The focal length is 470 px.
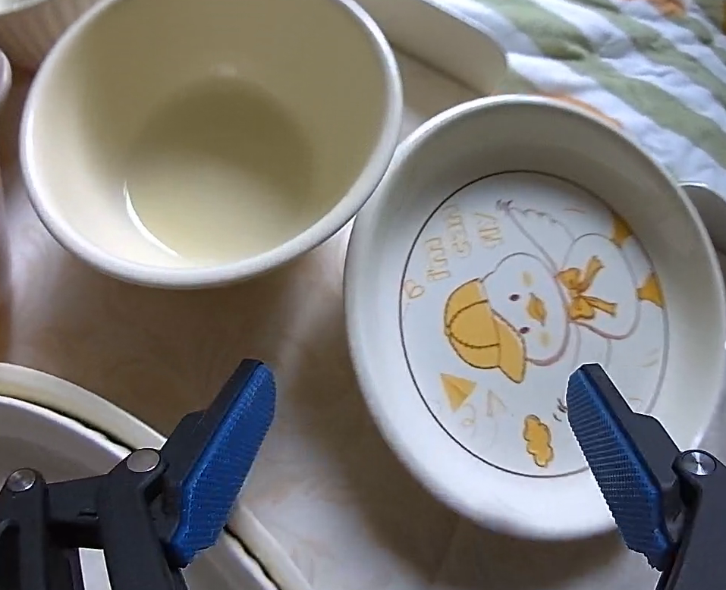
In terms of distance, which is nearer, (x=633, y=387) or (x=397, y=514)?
(x=397, y=514)

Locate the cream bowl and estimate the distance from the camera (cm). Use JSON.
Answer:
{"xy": [211, 124], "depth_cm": 16.0}

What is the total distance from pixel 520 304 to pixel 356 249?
72 mm

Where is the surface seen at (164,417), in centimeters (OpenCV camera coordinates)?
(-6.6, 4.1, 14.0)

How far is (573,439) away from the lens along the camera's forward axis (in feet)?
0.54

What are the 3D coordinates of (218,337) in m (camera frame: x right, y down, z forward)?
(-0.049, 0.015, 0.151)

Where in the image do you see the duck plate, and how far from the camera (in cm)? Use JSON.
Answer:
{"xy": [537, 306], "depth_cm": 17.4}

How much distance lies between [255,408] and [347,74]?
9.9 cm

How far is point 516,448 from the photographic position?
0.16 metres

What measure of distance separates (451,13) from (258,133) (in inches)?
3.66

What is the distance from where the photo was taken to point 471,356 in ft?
0.54

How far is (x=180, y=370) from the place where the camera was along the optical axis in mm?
146

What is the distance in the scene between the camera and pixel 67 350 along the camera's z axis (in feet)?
0.46

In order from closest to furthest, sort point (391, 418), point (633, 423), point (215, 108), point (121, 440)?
point (633, 423) → point (121, 440) → point (391, 418) → point (215, 108)

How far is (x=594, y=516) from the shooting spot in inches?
5.37

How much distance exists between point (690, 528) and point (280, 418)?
0.12 metres

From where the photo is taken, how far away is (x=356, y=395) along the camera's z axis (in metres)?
0.15

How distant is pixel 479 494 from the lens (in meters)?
0.14

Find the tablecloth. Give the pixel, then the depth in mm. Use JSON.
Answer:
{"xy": [302, 329], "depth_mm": 157}

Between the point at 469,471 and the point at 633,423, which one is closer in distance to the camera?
the point at 633,423
